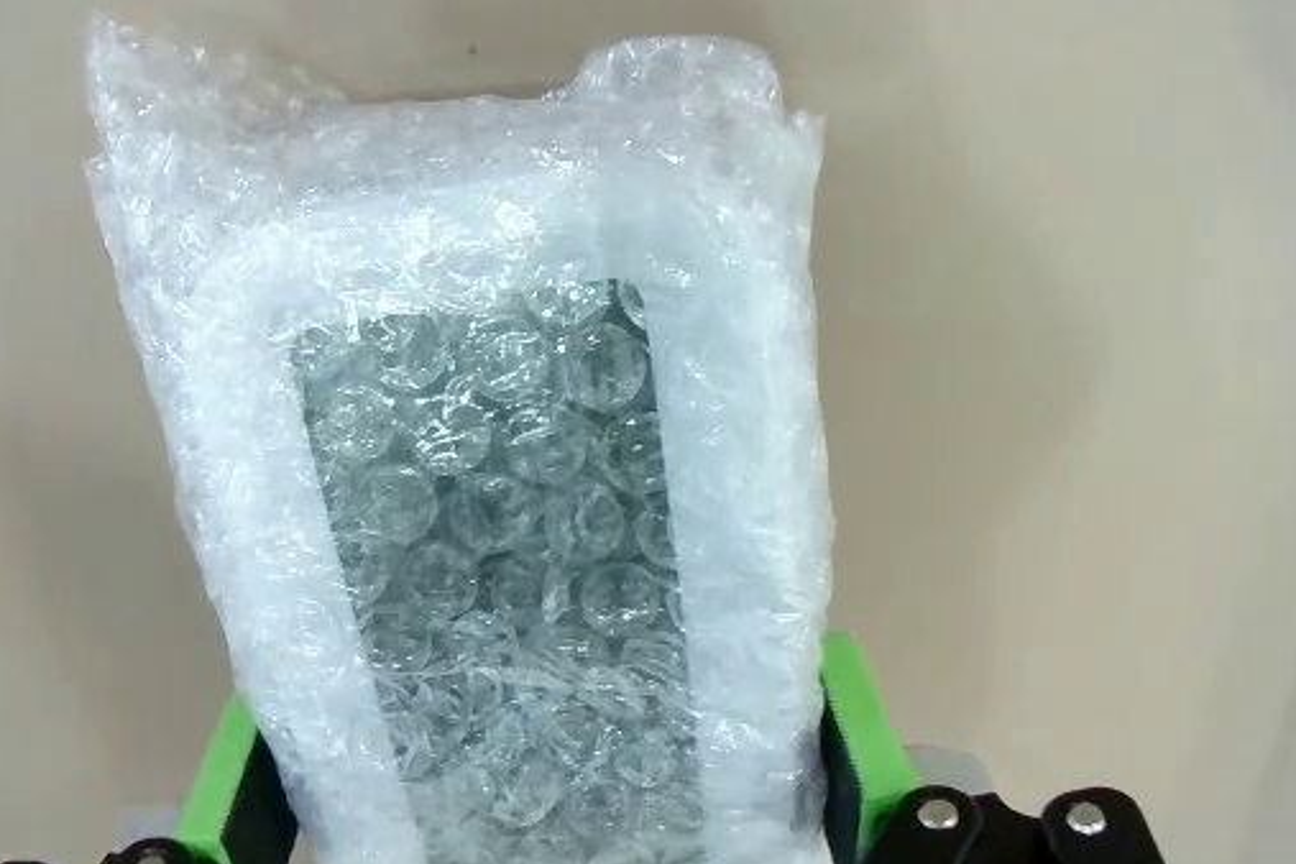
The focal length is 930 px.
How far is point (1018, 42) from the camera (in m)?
0.139
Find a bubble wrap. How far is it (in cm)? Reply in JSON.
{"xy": [479, 351], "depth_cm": 10.1}
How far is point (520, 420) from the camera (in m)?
0.103
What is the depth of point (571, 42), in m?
0.143
